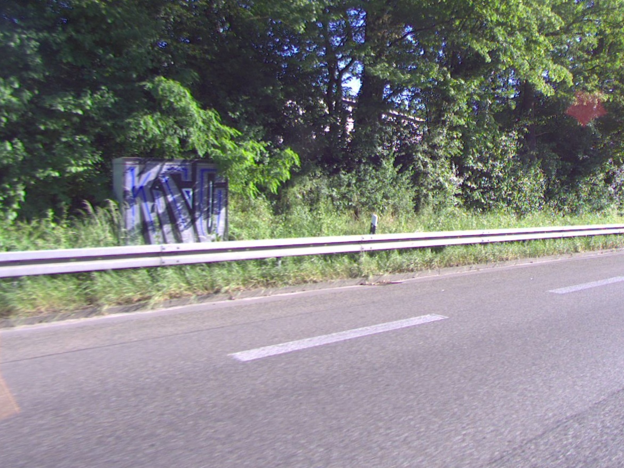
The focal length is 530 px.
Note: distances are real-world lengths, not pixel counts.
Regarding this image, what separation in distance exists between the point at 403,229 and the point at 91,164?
23.7 feet

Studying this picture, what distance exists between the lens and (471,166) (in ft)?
62.0

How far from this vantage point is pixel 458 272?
1115 cm

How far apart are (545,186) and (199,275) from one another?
16.7 m

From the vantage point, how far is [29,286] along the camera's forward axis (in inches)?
279

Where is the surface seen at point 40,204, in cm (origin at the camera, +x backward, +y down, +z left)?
(-998, -53, 487)

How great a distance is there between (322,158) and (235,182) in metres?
5.83

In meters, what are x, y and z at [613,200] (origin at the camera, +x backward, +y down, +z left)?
(-23.63, -1.49, -14.00)

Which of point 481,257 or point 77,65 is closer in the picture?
point 77,65

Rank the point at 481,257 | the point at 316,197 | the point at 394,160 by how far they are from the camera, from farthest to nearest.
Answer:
the point at 394,160
the point at 316,197
the point at 481,257

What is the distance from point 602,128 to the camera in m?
21.5

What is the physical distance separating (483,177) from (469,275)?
9.49 meters

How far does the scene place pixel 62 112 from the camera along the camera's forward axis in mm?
10101

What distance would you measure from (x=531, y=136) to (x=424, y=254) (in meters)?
12.5

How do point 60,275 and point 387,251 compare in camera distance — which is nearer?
point 60,275

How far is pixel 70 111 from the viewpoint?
1014cm

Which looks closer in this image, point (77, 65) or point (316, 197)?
point (77, 65)

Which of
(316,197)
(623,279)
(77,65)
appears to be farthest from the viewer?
(316,197)

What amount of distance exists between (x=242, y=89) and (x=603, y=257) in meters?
10.8

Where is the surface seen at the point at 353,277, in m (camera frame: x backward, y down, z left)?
(-10.03, 0.78, -0.80)

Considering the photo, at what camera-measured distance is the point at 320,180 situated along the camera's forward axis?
1490 centimetres

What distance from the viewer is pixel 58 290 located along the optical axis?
24.0 feet

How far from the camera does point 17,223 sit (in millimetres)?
9536
